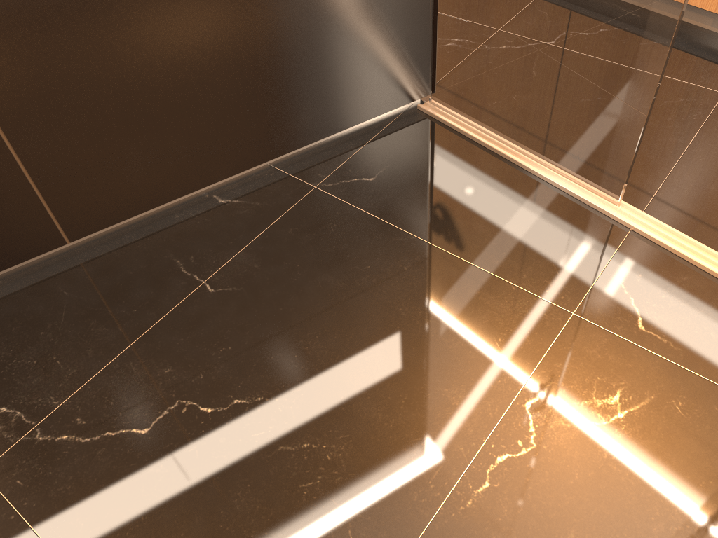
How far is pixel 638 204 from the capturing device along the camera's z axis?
2.09 m

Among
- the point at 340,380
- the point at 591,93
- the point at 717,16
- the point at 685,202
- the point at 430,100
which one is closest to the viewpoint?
the point at 340,380

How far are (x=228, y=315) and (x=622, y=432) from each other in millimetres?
1145

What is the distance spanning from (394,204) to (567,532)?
1174mm

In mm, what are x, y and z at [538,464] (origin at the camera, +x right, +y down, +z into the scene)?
(442, 479, 1527)

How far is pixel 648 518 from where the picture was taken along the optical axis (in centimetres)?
143

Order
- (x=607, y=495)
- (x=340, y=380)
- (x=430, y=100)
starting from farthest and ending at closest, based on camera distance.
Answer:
(x=430, y=100) → (x=340, y=380) → (x=607, y=495)

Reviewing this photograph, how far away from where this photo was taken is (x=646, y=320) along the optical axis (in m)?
1.78

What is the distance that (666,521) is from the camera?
1418 millimetres

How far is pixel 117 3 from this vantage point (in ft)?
5.53

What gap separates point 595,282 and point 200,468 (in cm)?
125

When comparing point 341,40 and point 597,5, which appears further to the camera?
point 341,40

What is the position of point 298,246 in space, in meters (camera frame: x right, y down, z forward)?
(-0.20, -0.07, 2.07)

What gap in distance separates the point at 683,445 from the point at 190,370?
1314 mm

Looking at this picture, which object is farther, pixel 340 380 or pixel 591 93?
pixel 591 93

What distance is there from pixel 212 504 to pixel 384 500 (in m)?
0.42

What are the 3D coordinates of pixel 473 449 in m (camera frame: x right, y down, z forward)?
(0.29, 0.45, 1.56)

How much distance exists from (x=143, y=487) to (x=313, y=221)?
1.00m

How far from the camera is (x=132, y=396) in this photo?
1735mm

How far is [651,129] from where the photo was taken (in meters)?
2.35

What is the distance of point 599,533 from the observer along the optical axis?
1.41 metres

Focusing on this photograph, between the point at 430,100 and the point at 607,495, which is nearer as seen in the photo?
the point at 607,495

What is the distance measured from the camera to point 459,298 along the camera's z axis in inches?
74.0
